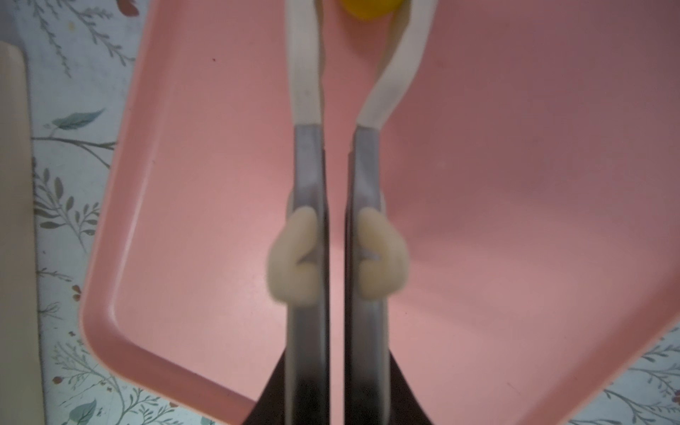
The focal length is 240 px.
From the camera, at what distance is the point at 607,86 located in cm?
9.9

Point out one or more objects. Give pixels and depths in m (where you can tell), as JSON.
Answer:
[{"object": "yellow bread", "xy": [367, 9]}, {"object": "pink tray", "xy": [515, 184], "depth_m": 0.112}]

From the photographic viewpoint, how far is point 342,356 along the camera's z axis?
0.474ft

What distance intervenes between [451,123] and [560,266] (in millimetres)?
92

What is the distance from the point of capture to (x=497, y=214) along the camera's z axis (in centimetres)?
11.6

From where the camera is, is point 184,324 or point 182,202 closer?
point 182,202

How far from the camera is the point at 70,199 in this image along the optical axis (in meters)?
0.128

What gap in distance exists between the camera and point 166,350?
14.9 centimetres

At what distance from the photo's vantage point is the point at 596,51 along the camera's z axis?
0.096m

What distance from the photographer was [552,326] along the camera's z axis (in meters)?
0.132

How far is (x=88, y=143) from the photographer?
0.394 ft

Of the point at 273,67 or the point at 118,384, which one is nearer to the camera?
the point at 273,67

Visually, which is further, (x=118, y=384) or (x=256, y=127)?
(x=118, y=384)

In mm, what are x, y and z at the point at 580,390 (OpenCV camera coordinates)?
(136, 96, 133)

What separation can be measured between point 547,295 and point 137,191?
220 millimetres

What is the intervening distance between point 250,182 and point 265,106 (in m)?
0.034

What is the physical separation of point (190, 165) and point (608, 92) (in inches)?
7.42

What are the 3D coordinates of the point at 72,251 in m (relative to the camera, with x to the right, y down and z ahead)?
(-0.154, 0.025, 0.137)
